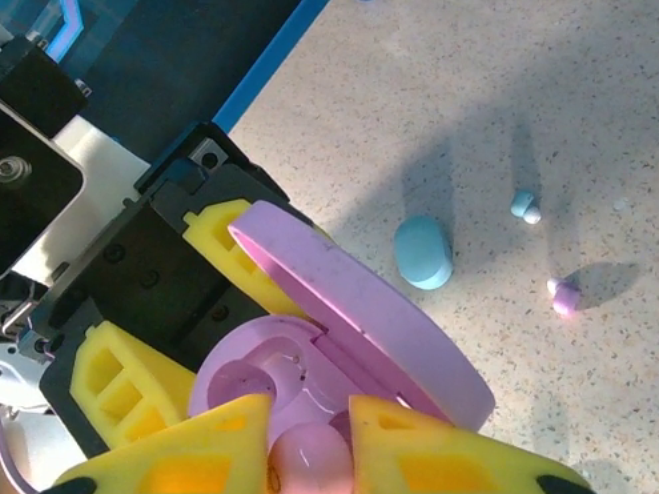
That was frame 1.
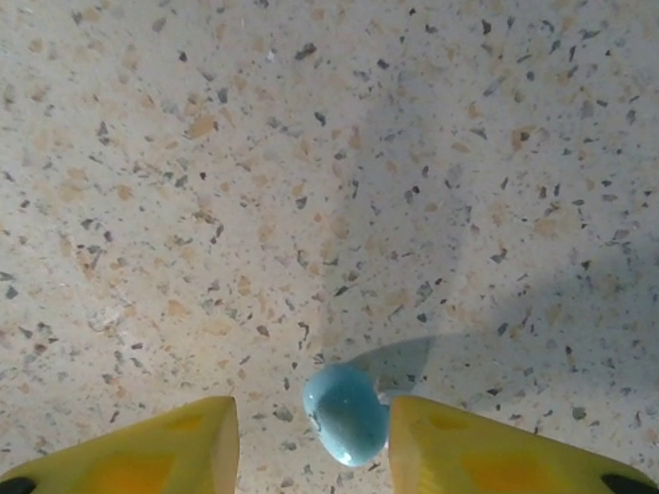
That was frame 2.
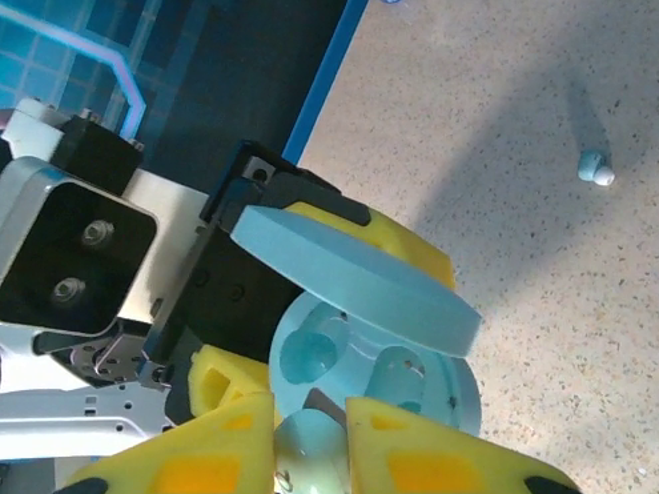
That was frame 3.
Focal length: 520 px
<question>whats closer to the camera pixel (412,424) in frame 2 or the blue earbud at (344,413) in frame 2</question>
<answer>pixel (412,424) in frame 2</answer>
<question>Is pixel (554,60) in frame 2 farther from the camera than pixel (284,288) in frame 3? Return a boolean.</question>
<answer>false</answer>
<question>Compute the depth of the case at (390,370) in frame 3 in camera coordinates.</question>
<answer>around 0.117 m</answer>
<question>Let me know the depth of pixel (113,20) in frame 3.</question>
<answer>around 0.605 m</answer>
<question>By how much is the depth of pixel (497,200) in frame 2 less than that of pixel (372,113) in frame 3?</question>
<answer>0.481 m</answer>
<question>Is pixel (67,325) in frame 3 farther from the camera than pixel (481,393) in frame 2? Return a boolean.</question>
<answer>true</answer>
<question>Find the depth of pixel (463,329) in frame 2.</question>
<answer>around 0.118 m</answer>
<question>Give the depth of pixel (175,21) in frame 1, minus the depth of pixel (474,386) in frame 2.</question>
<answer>0.523 m</answer>
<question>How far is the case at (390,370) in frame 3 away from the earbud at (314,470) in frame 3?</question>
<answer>around 0.035 m</answer>
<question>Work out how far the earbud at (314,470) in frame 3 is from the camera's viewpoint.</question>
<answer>around 0.088 m</answer>
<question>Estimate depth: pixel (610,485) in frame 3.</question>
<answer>around 0.307 m</answer>
